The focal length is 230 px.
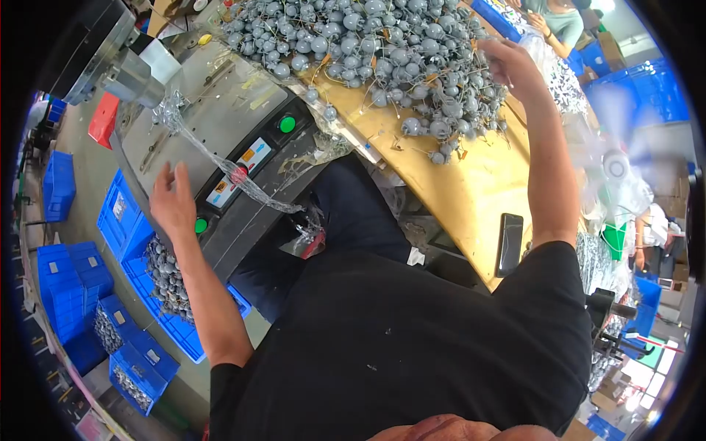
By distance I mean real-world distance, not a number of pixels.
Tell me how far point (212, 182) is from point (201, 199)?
0.042 meters

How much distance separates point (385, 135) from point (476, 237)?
29.3 cm

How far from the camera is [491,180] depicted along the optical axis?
45.0 cm

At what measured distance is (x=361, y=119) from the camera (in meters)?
0.410

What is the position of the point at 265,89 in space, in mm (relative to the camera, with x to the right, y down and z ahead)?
(-181, -276, 361)

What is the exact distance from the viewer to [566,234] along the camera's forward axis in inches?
8.44

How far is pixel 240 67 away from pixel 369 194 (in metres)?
0.423

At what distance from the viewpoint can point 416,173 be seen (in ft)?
1.388

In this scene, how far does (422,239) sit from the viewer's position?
126.1 centimetres

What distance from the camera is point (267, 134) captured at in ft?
1.313

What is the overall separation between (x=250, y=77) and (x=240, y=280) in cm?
47.0

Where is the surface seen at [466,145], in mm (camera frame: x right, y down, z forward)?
(242, -182, 436)

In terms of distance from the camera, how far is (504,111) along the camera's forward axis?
0.443 metres

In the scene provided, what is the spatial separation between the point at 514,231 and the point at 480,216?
11.5 centimetres

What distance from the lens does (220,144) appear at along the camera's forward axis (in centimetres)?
36.0

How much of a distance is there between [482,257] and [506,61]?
40.4cm

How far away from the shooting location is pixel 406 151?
0.416 meters

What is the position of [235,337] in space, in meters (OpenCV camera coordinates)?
(-0.207, 0.187, 0.313)
